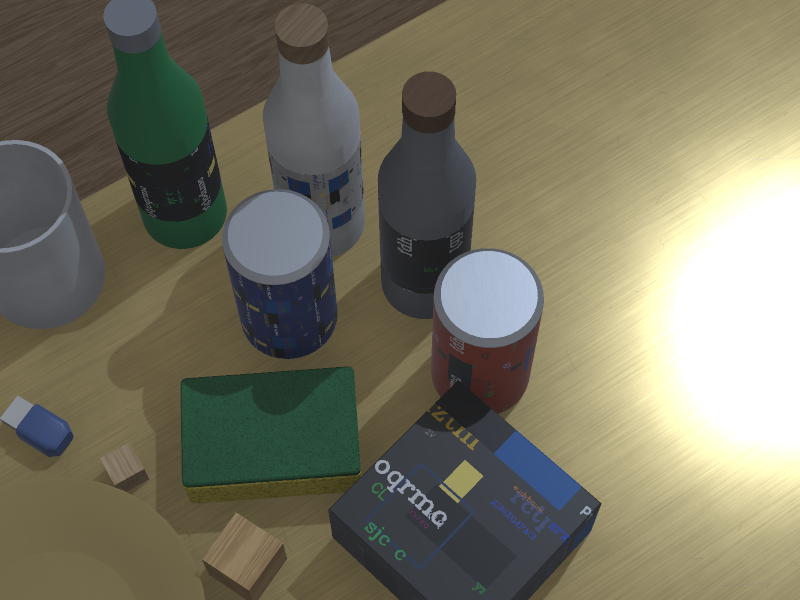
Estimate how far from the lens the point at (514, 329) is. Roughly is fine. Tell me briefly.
I'd say 35 inches.

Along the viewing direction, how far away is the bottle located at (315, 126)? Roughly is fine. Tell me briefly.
Looks like 35 inches.

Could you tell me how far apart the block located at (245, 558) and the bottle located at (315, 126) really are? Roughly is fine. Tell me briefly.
10 inches

